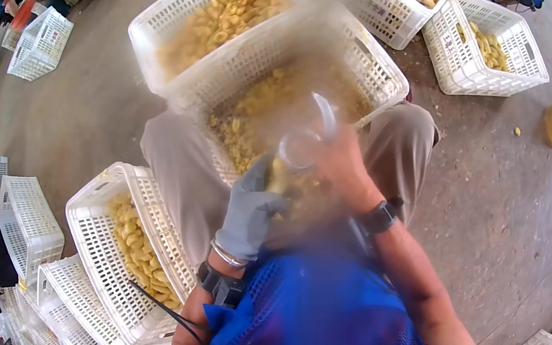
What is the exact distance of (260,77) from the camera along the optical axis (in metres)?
0.78

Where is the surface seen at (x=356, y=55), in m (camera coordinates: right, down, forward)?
(0.220, -0.342, 0.621)

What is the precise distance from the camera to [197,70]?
0.56 metres

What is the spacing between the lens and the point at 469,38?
0.52 m

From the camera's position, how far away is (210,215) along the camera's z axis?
0.40 metres

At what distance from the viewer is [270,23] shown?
54.5 cm

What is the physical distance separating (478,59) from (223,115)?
879 millimetres

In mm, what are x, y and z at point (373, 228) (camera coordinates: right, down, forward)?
(130, 75, 303)

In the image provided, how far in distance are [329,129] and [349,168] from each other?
55mm

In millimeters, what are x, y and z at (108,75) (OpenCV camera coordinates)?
(-803, -449, 871)

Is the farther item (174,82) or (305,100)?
(305,100)

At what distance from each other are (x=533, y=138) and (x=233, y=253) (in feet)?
5.12

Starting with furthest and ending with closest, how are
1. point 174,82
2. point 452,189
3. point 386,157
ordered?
1. point 452,189
2. point 174,82
3. point 386,157

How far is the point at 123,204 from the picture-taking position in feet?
2.50

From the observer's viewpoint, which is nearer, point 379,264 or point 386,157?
point 379,264

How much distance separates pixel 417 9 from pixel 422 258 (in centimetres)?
72.3

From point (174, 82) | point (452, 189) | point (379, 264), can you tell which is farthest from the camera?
point (452, 189)

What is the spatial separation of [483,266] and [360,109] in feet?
2.92

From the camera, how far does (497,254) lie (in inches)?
28.74

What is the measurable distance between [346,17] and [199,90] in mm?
444

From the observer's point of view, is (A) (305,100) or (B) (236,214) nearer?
(B) (236,214)

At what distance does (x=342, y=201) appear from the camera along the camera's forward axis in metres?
0.31

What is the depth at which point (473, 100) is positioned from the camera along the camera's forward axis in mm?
770
